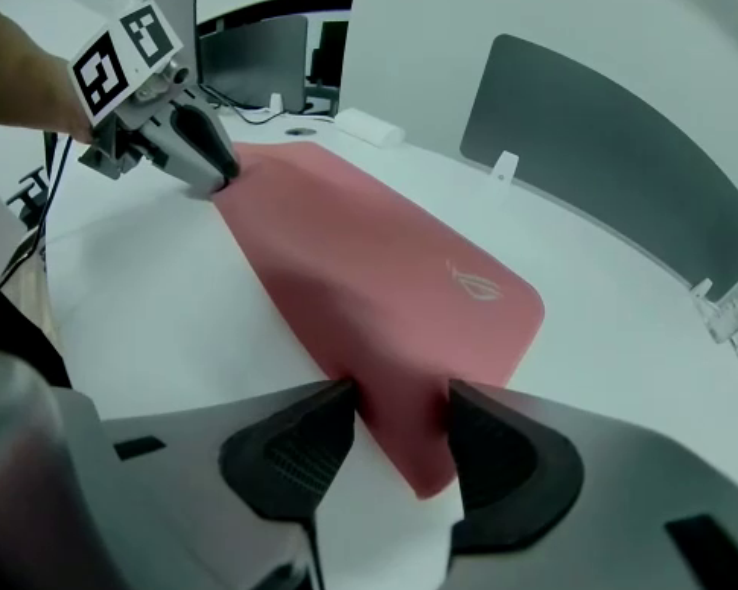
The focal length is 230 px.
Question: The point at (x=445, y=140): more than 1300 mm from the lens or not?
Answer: No.

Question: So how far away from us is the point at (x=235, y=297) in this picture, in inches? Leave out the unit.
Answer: 6.4

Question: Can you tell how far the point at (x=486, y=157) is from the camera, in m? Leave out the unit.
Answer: 0.354

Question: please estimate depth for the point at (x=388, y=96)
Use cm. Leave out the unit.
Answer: 56.8

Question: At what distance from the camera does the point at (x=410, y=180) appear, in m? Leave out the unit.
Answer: 0.309

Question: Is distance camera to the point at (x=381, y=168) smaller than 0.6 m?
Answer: Yes.

